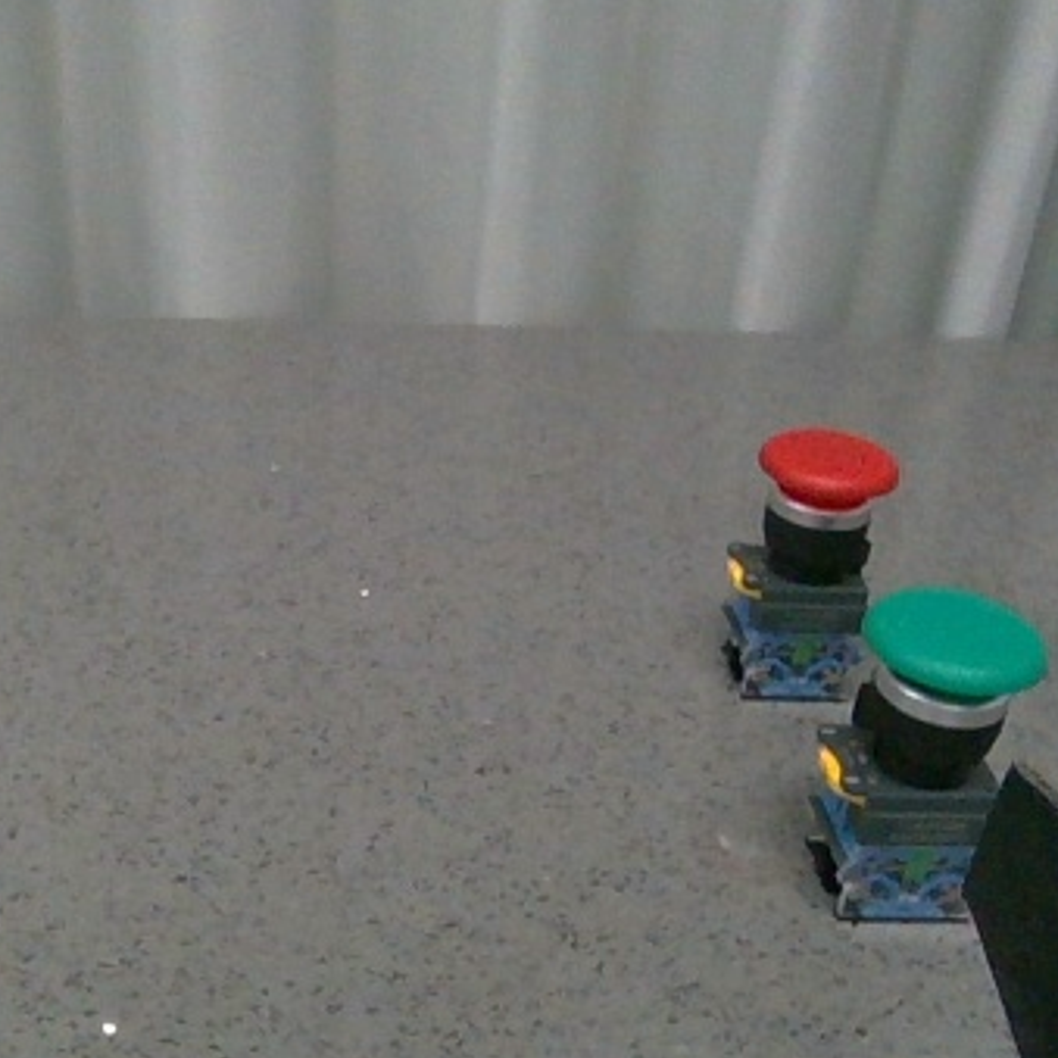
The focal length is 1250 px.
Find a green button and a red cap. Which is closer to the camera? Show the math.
Green button: at (956, 644), depth ≈ 26.6 cm
Red cap: at (825, 466), depth ≈ 34.5 cm
Depths: 26.6 < 34.5
Closer to the camera: green button
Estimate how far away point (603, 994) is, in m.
0.28
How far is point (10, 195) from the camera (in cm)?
66.4
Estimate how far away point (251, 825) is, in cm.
32.5
